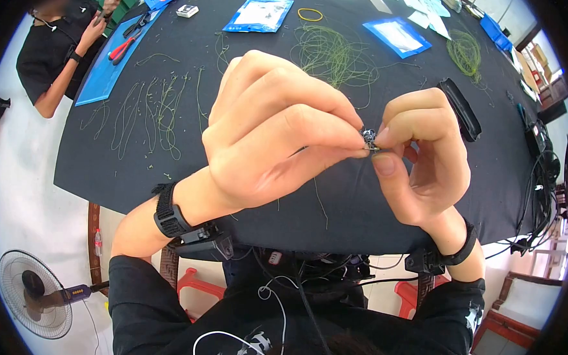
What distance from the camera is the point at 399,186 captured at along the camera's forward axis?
9.6 cm

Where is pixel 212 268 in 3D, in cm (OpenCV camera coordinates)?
(-40.7, 52.4, 99.3)

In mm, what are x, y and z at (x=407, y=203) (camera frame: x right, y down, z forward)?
(74, 16, 101)

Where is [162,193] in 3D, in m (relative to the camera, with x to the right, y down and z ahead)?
(-0.122, 0.016, 0.171)

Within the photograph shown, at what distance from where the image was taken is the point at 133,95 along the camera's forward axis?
0.871 feet

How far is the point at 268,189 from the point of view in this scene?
0.372 feet

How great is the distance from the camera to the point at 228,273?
18.86 inches

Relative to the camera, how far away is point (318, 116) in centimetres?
7.3

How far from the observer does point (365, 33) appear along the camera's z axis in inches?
10.11

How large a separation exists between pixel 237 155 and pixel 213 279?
1.038 metres

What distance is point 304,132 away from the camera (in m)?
0.071

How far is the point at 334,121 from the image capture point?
0.255 ft

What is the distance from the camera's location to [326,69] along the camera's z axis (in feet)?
0.811
